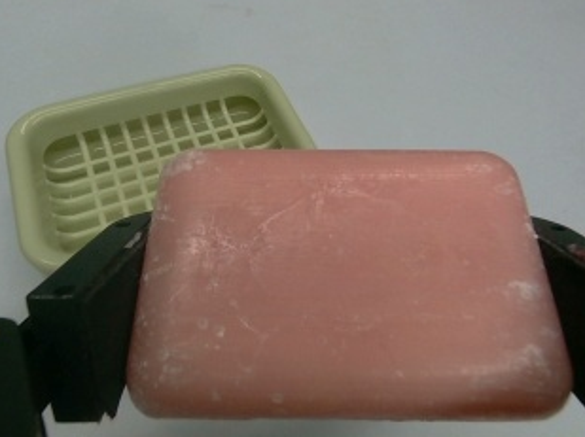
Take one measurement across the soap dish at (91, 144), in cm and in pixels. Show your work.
Actual size ~ 12.3 cm
Edges: (15, 203), (275, 81)
Size in the image = sqrt((275 - 15)**2 + (203 - 81)**2) = 287 px
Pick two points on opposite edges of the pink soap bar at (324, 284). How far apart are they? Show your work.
Actual size ~ 7.1 cm
Edges: (143, 283), (548, 286)
Size in the image = sqrt((548 - 143)**2 + (286 - 283)**2) = 405 px
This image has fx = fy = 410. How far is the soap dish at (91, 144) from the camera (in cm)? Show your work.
Depth = focal length * actual size / size in the image = 410 * 12.3 / 287 = 17.6 cm
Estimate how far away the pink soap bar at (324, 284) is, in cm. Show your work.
Depth = focal length * actual size / size in the image = 410 * 7.1 / 405 = 7.2 cm
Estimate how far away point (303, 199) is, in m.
0.077
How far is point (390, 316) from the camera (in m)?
0.067
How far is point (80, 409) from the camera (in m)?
0.066
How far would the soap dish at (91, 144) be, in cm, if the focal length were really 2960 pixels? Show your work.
Depth = focal length * actual size / size in the image = 2960 * 12.3 / 287 = 126.9 cm
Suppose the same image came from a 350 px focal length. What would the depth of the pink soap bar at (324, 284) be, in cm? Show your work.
Depth = focal length * actual size / size in the image = 350 * 7.1 / 405 = 6.1 cm
